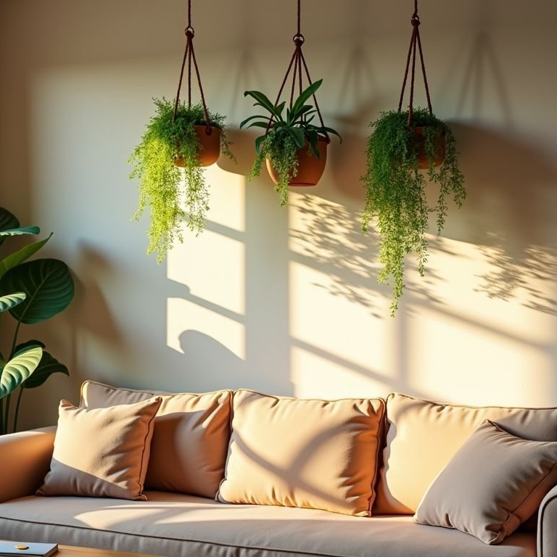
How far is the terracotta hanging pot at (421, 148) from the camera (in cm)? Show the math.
Edge pixels: (422, 126), (422, 169)
Actual size: about 17.0 cm
Size in the image = 169 - 126 = 43 px
Focal length: about 860 px
Distance from the camera = focal length * actual size / size in the image = 860 * 17.0 / 43 = 340.0 cm
